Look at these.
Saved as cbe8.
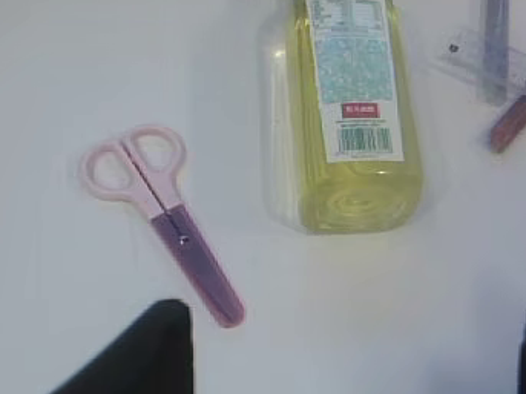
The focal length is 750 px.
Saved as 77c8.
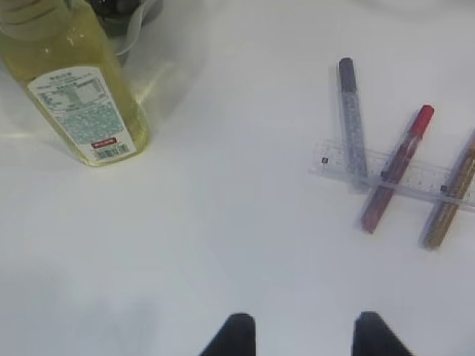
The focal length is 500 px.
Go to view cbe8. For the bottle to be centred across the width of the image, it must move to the left.
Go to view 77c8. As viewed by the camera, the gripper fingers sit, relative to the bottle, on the right.
